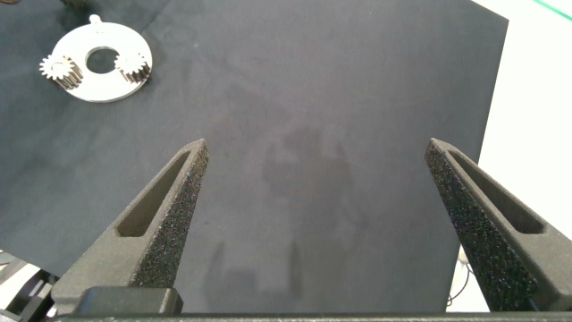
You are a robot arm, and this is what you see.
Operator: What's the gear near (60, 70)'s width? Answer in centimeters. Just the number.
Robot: 4.0
